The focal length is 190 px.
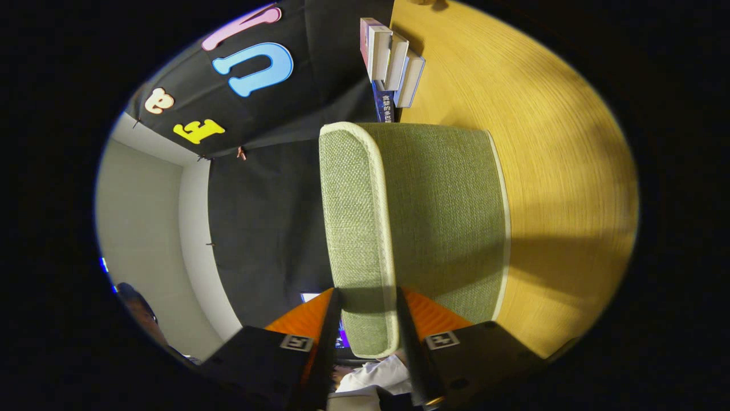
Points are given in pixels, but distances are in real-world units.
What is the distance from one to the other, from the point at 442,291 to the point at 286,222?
105.0cm

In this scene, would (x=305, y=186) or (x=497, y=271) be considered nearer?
(x=497, y=271)

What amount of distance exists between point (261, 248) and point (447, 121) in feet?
3.924

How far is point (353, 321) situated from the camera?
0.130 m

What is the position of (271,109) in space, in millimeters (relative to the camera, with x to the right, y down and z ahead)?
(-539, -645, 769)

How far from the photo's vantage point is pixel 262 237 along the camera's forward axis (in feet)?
3.373

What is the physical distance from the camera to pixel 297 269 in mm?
1004

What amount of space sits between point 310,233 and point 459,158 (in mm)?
988

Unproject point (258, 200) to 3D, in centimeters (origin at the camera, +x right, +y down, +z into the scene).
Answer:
(-72.6, -9.0, 105.5)

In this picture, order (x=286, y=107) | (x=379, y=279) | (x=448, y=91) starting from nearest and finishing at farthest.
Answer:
(x=379, y=279)
(x=448, y=91)
(x=286, y=107)

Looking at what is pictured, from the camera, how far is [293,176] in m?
1.060

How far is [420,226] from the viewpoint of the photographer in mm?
148

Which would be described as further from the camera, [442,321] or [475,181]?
[475,181]

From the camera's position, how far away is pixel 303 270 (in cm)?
100.3

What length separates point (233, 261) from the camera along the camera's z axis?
1.011 m

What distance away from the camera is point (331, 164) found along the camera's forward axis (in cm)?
12.9

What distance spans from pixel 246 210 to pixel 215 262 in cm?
58.4

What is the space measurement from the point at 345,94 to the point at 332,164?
36.71 inches

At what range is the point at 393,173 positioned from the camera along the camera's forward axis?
0.470 feet

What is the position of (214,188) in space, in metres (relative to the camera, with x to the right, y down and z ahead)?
(-1.220, -0.218, 1.080)

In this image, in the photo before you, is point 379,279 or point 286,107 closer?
point 379,279

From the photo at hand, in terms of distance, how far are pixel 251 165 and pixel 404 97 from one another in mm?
1173

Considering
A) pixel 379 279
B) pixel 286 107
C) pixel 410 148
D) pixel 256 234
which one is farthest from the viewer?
pixel 256 234
